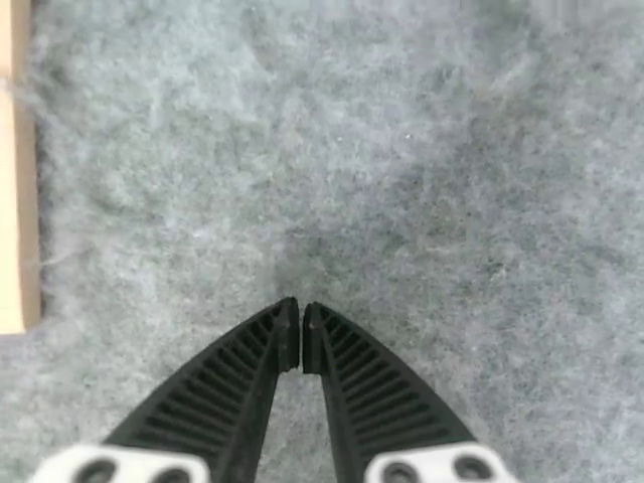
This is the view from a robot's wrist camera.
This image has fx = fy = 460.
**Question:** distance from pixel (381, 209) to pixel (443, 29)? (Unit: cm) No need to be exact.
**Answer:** 5

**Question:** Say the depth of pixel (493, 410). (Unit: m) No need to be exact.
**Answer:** 0.13

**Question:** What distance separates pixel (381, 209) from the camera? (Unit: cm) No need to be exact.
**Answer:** 13

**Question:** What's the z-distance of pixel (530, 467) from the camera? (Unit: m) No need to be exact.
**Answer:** 0.14

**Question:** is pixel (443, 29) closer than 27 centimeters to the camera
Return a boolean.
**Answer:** true

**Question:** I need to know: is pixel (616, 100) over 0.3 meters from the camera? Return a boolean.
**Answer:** false

